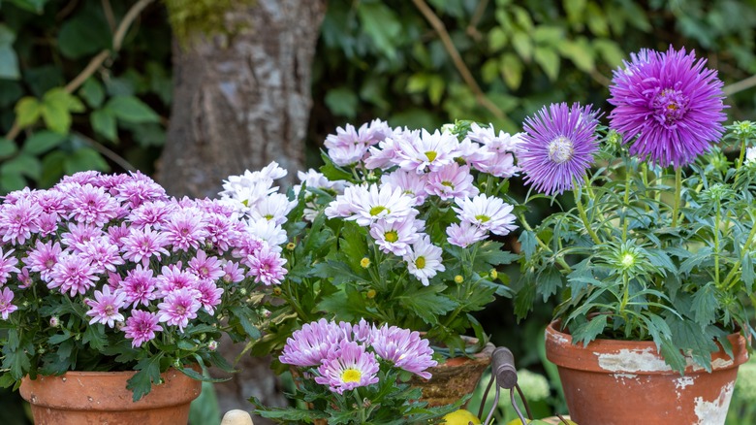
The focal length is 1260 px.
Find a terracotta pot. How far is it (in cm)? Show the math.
Pixel: (455, 376)
Edge pixels: (422, 399), (495, 347)
Size in the image = sqrt((495 - 422)^2 + (399 - 347)^2) = 90 px
True size ≈ 8.4 cm
Depth = focal length * true size / size in the image = 1260 * 8.4 / 90 = 117.6 cm
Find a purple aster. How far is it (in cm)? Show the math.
Pixel: (667, 106)
Edge pixels: (631, 55), (703, 151)
Size in the image = sqrt((703 - 631)^2 + (151 - 55)^2) = 120 px
True size ≈ 10.1 cm
Depth = focal length * true size / size in the image = 1260 * 10.1 / 120 = 106.0 cm
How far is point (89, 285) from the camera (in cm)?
104.8
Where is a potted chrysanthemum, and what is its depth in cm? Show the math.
Pixel: (395, 234)
Edge pixels: (273, 292), (506, 196)
Size in the image = sqrt((506 - 273)^2 + (292 - 196)^2) = 252 px
True size ≈ 22.9 cm
Depth = focal length * true size / size in the image = 1260 * 22.9 / 252 = 114.5 cm
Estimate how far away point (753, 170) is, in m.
1.125
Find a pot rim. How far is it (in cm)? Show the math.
Pixel: (630, 354)
Edge pixels: (547, 350), (746, 360)
Size in the image = sqrt((746 - 547)^2 + (360 - 350)^2) = 199 px
True size ≈ 18.2 cm
Depth = focal length * true size / size in the image = 1260 * 18.2 / 199 = 115.2 cm
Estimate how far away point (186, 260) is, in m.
1.098
